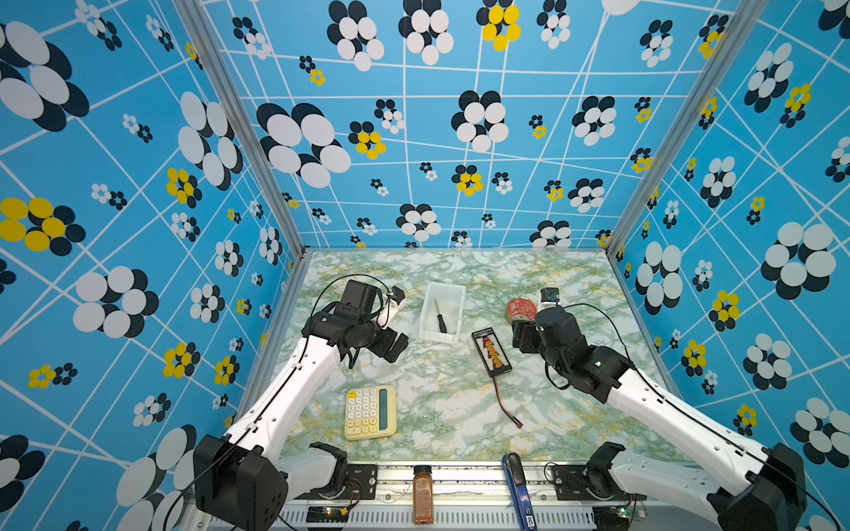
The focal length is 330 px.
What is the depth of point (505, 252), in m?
1.223
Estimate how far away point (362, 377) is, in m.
0.917
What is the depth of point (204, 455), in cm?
39.2
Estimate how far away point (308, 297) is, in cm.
109.3
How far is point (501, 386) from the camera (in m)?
0.895
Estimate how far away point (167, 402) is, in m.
0.672
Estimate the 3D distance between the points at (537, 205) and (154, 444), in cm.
118.0
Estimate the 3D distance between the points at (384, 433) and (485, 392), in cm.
28.4
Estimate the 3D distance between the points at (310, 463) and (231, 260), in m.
0.584
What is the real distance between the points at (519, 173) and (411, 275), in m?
0.490
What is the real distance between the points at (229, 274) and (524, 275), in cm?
91.1
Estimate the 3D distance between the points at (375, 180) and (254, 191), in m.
0.365
